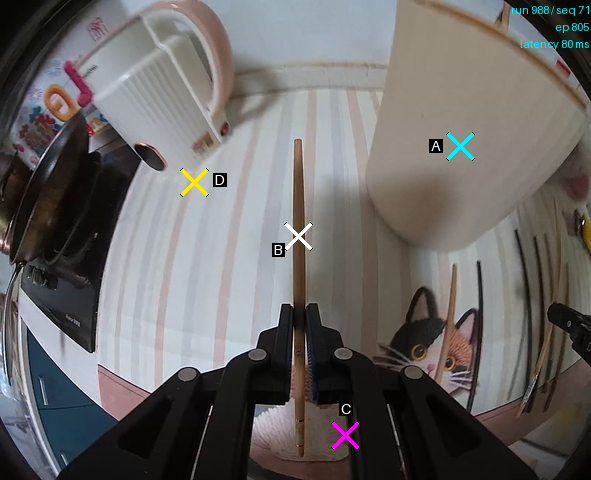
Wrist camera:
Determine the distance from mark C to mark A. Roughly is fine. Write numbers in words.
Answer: Twenty-four centimetres.
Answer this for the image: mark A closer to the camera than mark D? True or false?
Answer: True.
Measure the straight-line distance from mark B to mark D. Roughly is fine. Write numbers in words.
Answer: Twenty centimetres.
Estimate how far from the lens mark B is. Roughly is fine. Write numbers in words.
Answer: Twelve centimetres.
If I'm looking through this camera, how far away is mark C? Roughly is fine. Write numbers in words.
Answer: Fifteen centimetres.
